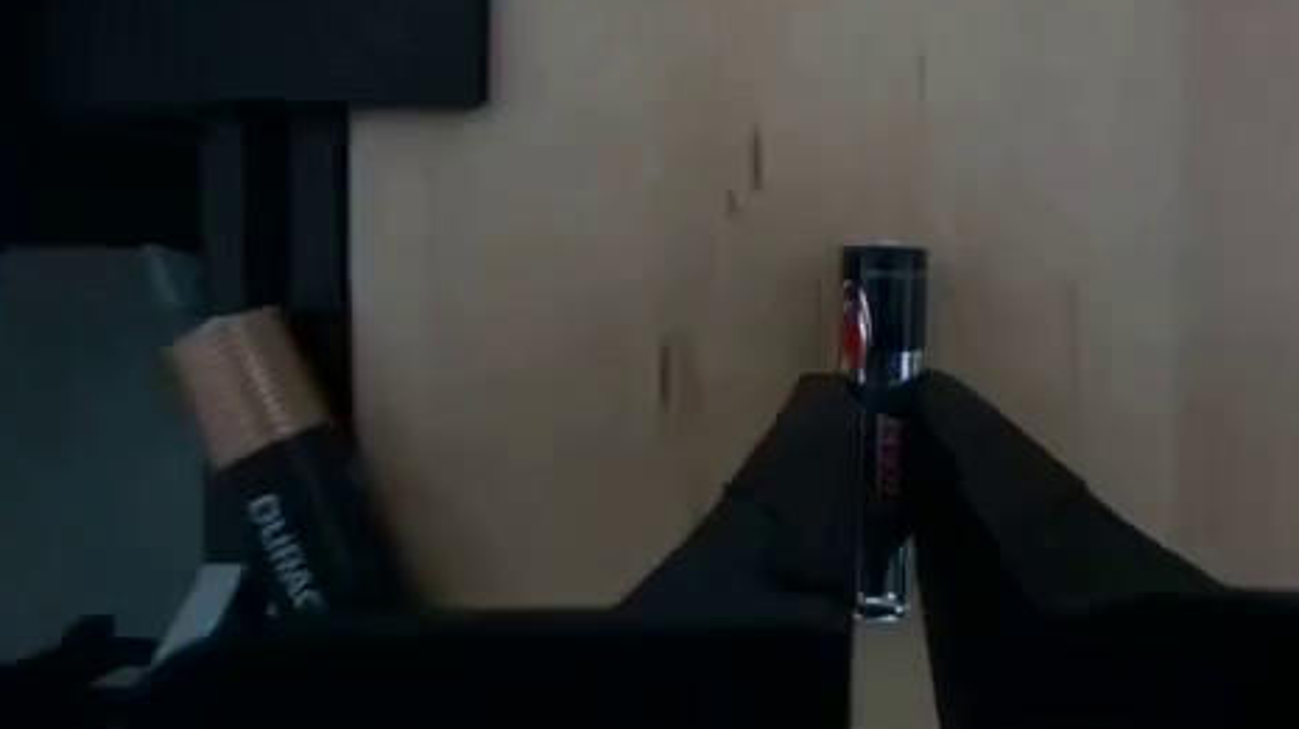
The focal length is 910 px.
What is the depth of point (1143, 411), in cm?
9.9
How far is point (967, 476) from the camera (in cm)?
7.6
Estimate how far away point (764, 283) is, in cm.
10.1
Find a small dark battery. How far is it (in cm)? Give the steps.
Position in the image: (878, 269)
Edges: (873, 618), (885, 244)
Size in pixels = √((885 - 873)² + (618 - 244)²) = 374 px
Real size ≈ 3.9 cm
Distance from the camera = focal length · real size / size in pixels = 910 · 3.9 / 374 = 9.5 cm
